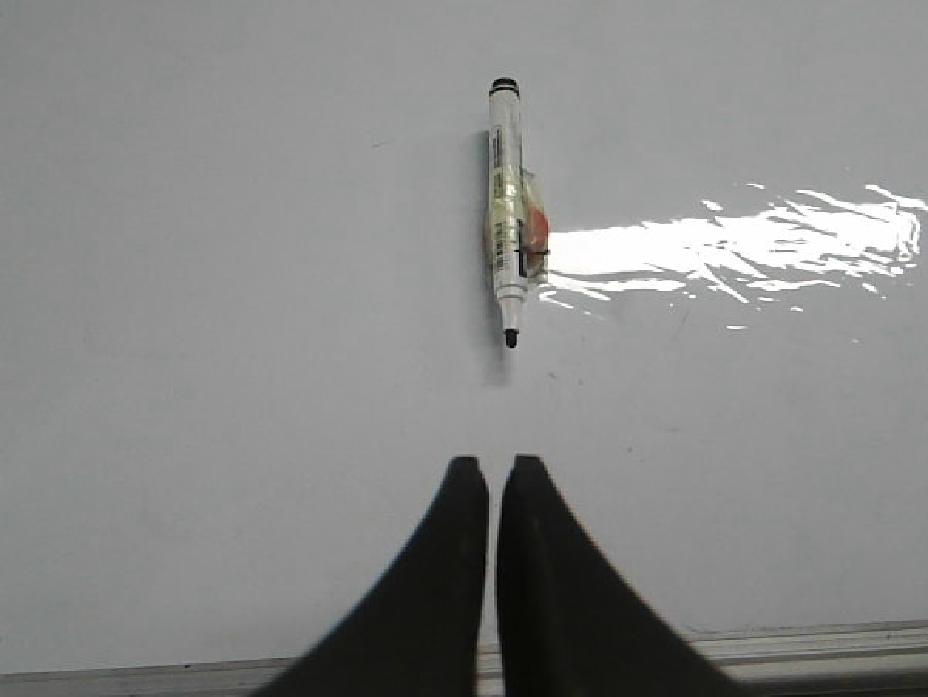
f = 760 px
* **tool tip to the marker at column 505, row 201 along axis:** 9.3 in.
